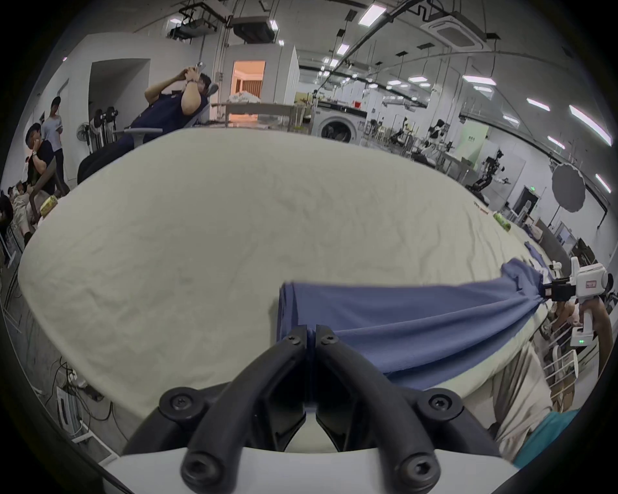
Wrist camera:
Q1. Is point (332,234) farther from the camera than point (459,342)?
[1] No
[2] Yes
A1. [2]

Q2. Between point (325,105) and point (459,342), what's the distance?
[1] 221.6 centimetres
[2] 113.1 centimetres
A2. [1]

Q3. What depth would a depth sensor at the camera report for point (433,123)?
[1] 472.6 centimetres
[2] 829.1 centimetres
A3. [1]

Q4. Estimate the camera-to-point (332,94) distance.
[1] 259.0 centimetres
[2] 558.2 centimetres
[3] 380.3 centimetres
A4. [2]

